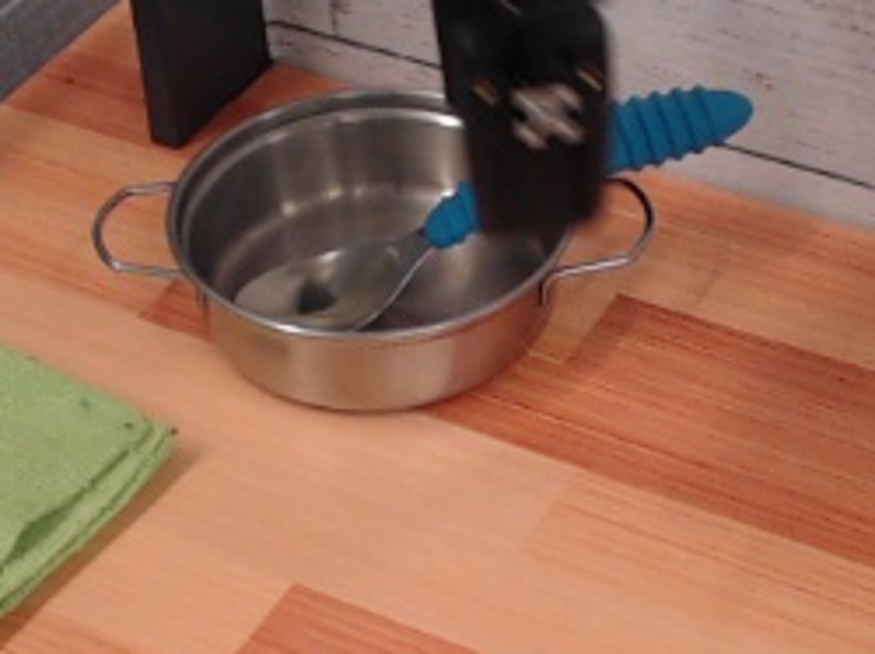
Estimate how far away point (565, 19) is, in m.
0.391
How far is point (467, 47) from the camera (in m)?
0.387
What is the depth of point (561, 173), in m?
0.418
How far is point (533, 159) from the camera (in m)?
0.415
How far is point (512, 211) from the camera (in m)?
0.422
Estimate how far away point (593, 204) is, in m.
0.418
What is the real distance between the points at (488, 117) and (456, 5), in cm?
7.0
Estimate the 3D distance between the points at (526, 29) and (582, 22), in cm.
1.6
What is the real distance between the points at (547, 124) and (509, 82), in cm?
1.1
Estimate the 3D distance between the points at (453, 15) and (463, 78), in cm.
7.2
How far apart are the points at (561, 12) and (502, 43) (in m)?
0.012
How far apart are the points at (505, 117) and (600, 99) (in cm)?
1.8
